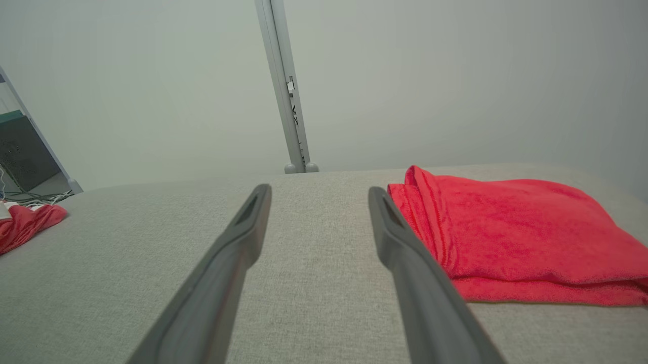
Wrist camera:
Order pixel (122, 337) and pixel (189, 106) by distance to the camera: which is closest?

pixel (122, 337)

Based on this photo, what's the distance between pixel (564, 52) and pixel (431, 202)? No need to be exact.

591 mm

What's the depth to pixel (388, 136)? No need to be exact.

696 mm

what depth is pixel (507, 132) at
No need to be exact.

633 mm

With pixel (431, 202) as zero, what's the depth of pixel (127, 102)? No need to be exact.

532 mm

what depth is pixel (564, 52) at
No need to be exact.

524 mm

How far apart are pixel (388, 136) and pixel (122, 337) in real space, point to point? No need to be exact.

660 mm

